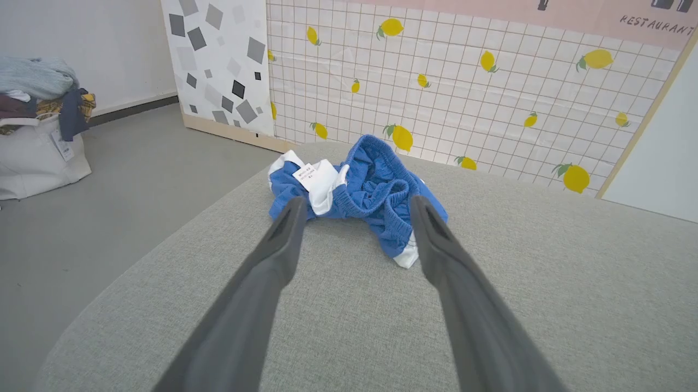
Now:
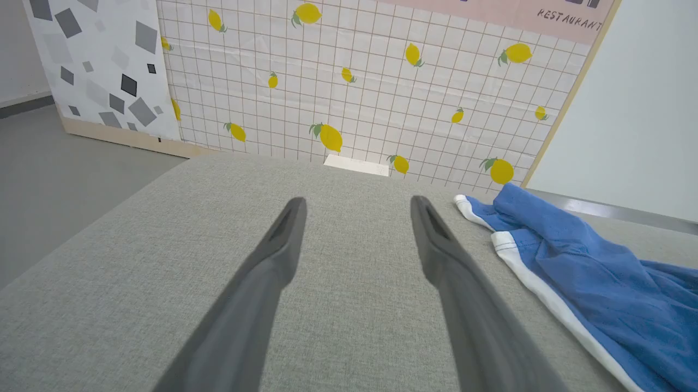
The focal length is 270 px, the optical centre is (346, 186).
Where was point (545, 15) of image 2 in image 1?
[628, 21]
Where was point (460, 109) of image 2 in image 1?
[534, 113]
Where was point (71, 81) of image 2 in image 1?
[194, 85]
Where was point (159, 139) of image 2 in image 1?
[257, 135]
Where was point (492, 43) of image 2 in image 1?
[570, 50]
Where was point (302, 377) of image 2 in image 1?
[399, 272]
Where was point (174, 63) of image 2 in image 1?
[276, 72]
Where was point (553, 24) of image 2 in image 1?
[637, 30]
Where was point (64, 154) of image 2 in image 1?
[184, 143]
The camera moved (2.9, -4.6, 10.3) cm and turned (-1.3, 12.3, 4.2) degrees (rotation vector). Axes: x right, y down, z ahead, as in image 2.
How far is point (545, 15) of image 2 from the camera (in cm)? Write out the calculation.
Same point in image 1: (628, 21)
Lens distortion: too large to triangulate
Depth ~ 67.2 cm
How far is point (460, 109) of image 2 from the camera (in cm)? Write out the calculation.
Same point in image 1: (534, 113)
Lens distortion: small
Corrected for the turn = (534, 113) rotated by (1.3, -12.3, -4.2) degrees = (454, 105)
Shift in x = 454 - 460 = -6 px, too small to triangulate
Depth ~ 81.9 cm
